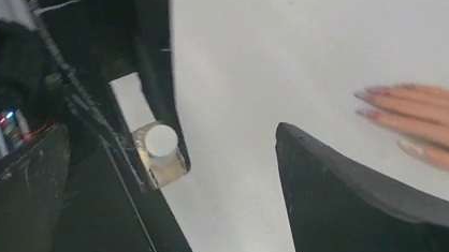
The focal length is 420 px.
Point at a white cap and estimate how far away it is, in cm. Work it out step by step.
Pixel: (161, 137)
Endpoints: (145, 145), (177, 145)
Span in the image = 177 - 145 = 32 px
Actual span ≈ 1.6 cm
Depth = focal length · actual span / span in the image = 420 · 1.6 / 32 = 21.0 cm
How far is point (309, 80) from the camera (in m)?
0.505
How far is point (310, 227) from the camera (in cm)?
11.2
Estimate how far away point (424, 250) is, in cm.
6.2
